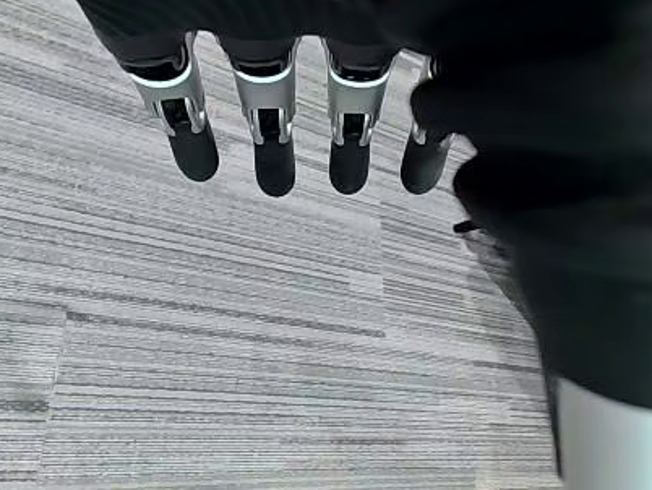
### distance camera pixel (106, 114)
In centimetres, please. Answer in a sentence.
Along the camera's viewing axis, pixel (106, 114) is 67.8 cm out.

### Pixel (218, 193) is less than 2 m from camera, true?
Yep

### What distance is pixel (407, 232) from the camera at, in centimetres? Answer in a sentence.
Pixel (407, 232) appears at a camera distance of 92.0 cm.

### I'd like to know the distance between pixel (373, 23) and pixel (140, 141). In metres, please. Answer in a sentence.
As the crow flies, pixel (373, 23) to pixel (140, 141) is 0.669 m.

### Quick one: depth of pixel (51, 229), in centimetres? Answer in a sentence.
Seen from the camera, pixel (51, 229) lies at a depth of 59.1 cm.

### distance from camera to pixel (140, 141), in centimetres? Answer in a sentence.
Relative to the camera, pixel (140, 141) sits at a depth of 69.2 cm.

